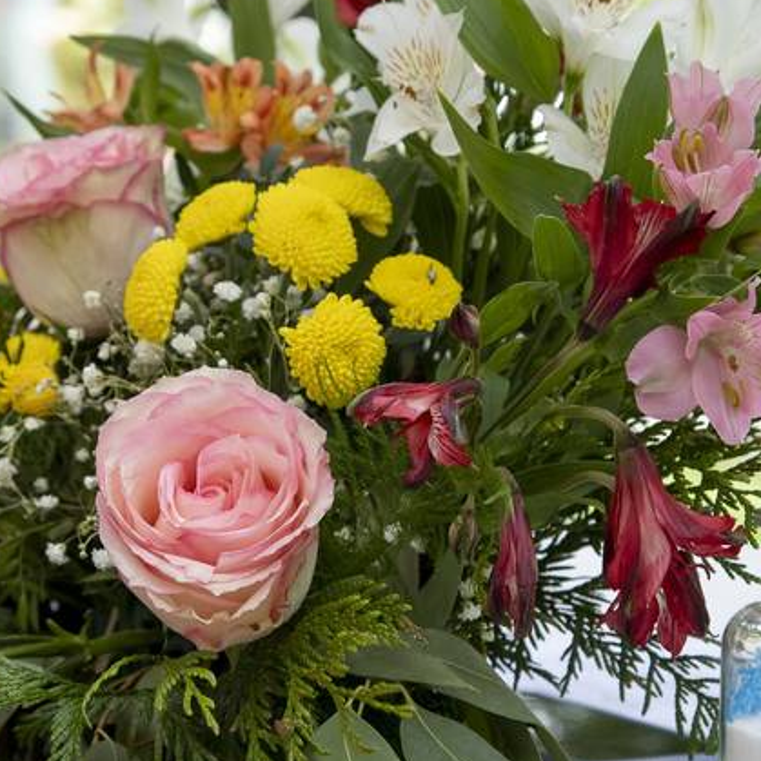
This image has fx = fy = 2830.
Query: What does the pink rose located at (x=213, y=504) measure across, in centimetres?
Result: About 6.4 centimetres.
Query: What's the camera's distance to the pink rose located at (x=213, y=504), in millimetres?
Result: About 769 millimetres.
